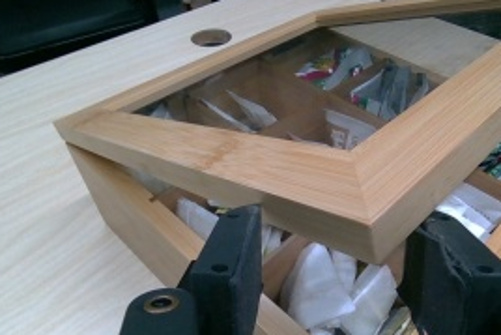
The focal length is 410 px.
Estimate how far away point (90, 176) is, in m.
0.246
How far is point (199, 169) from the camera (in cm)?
13.8
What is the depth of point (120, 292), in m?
0.258
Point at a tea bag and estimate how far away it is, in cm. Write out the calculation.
Location: (316, 298)
Endpoints: (297, 263), (327, 325)
Apparent size = √((327 − 297)² + (325 − 263)²) = 69 px
Actual size ≈ 3.4 cm
Distance = focal length × actual size ÷ apparent size = 410 × 3.4 ÷ 69 = 20.2 cm
